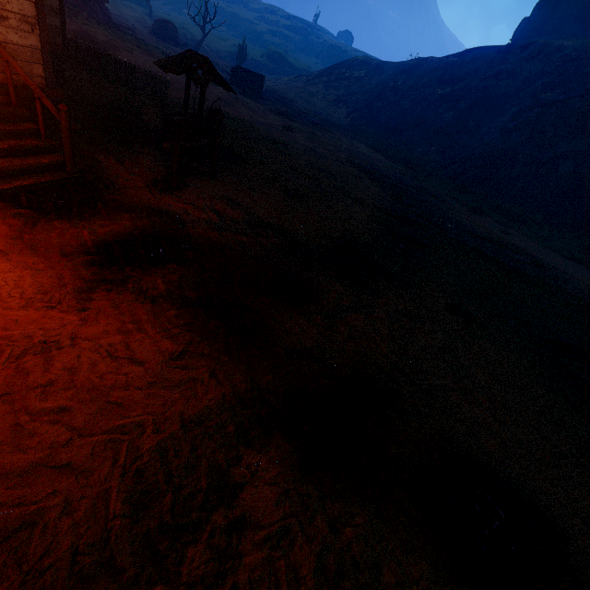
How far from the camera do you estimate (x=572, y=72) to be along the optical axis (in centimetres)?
2625

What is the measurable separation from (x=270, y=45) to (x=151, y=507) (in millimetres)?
82064

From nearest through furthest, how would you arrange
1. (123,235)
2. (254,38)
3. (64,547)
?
1. (64,547)
2. (123,235)
3. (254,38)

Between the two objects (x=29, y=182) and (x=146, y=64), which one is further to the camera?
(x=146, y=64)

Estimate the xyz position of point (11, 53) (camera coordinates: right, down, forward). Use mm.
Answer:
(-4763, -4066, 4957)

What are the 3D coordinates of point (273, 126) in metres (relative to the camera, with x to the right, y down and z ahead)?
(-1.27, -9.89, 17.34)

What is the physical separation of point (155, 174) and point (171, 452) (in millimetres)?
6085

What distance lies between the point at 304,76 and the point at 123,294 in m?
49.8

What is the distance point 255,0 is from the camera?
76875 mm

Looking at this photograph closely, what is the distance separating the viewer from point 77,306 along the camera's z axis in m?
3.17

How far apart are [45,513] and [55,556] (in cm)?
27

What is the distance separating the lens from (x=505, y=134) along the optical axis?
23.6m

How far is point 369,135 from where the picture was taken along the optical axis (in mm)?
31625

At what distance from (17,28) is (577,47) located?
4457 cm

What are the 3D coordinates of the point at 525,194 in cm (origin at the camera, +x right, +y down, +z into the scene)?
(1516, -659, 1944)

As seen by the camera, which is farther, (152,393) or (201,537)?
(152,393)

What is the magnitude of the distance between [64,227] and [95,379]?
2.71 m

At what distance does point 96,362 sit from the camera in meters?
2.73

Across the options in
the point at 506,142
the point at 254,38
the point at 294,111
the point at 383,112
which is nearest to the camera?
the point at 506,142

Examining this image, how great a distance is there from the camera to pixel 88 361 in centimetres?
271

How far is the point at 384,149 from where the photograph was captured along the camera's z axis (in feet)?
83.8

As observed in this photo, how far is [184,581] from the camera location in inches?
69.7

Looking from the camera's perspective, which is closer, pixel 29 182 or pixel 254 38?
pixel 29 182
